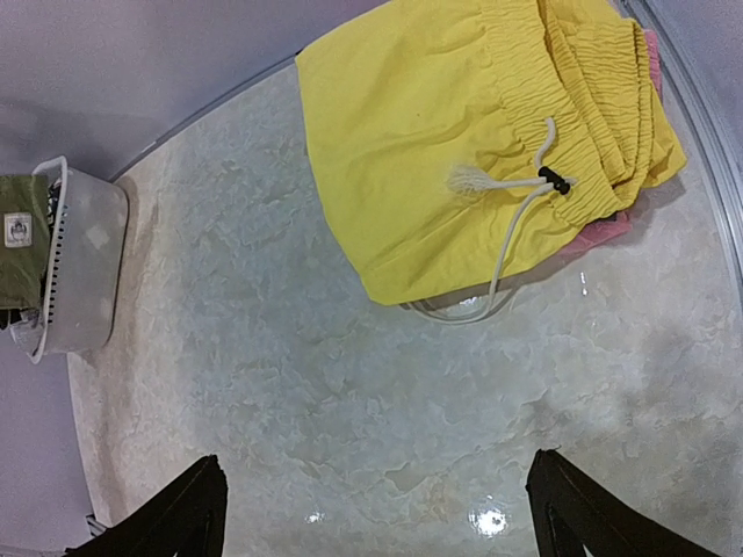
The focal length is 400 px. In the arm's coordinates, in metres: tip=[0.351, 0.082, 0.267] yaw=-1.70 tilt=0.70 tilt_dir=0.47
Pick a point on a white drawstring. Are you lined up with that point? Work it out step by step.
White drawstring: at (468, 179)
Going straight down, the gripper lands at: (505, 370)
Offset right in the image ≈ -0.005 m
Offset up in the image ≈ 0.137 m
Image right, in the arm's axes = (cos(yaw), sin(yaw)) = (cos(-1.70), sin(-1.70)) = (-0.129, -0.992)
Image up, in the arm's axes = (-sin(yaw), cos(yaw)) = (0.992, -0.129)
Move = offset right × image right + offset up × image up = -0.005 × (-0.129, -0.992) + 0.137 × (0.992, -0.129) = (0.137, -0.013) m
Goal = tip + move = (0.351, 0.082) + (0.137, -0.013) = (0.488, 0.069) m
Distance to move = √(0.137² + (-0.013)²) = 0.138 m
Lined up (within 0.02 m)? 0.138 ≥ 0.02, so no
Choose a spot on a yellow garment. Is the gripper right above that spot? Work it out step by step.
Yellow garment: at (424, 87)
Going straight down, the gripper lands at: (505, 370)
Offset right in the image ≈ -0.033 m
Offset up in the image ≈ 0.224 m
Image right, in the arm's axes = (cos(yaw), sin(yaw)) = (cos(-1.70), sin(-1.70)) = (-0.129, -0.992)
Image up, in the arm's axes = (-sin(yaw), cos(yaw)) = (0.992, -0.129)
Move = offset right × image right + offset up × image up = -0.033 × (-0.129, -0.992) + 0.224 × (0.992, -0.129) = (0.226, 0.004) m
Goal = tip + move = (0.351, 0.082) + (0.226, 0.004) = (0.577, 0.086) m
Distance to move = √(0.226² + 0.004²) = 0.226 m
Lined up (within 0.02 m)? 0.226 ≥ 0.02, so no
